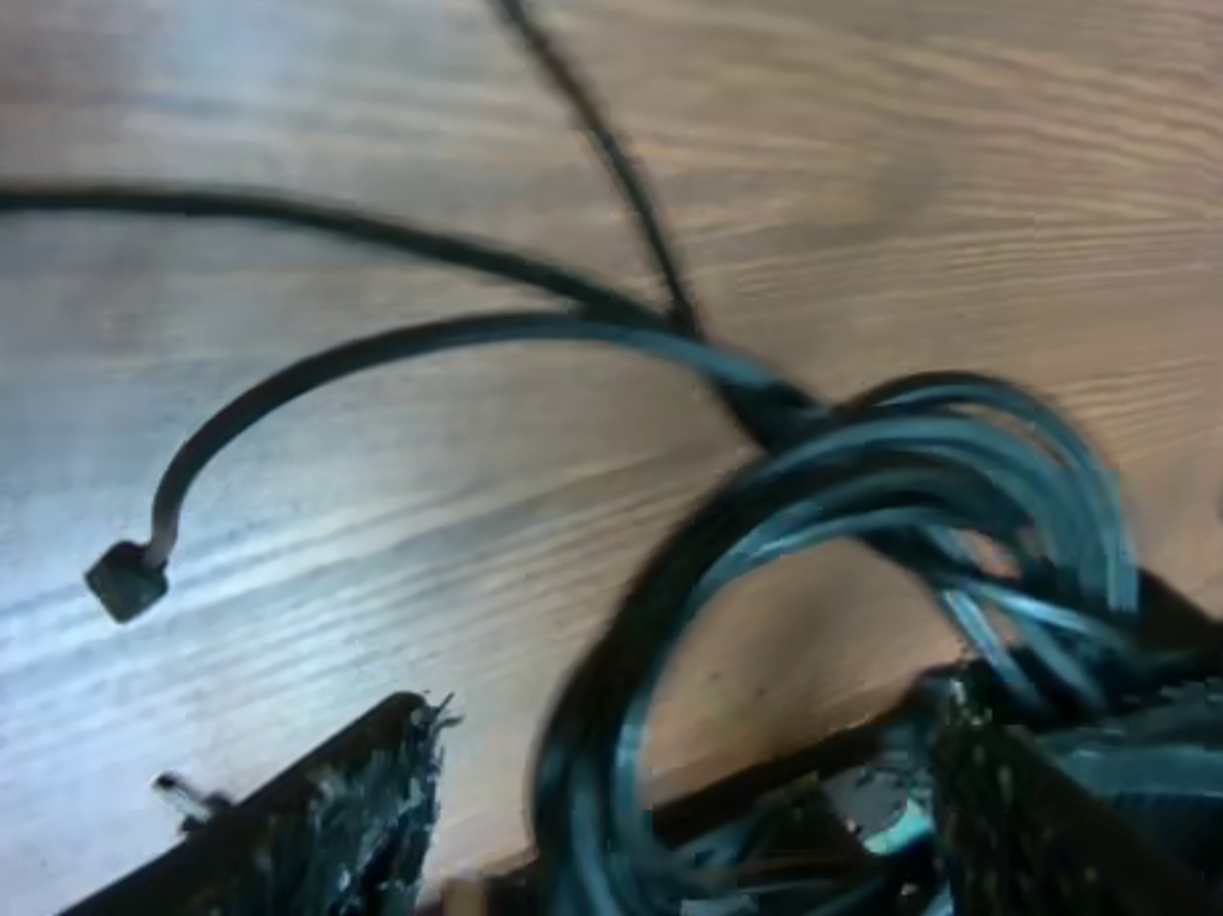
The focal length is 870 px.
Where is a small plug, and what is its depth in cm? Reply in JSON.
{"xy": [126, 582], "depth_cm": 25.7}
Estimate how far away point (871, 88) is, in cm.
33.5
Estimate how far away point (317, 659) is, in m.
0.301
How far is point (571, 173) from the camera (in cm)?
28.3
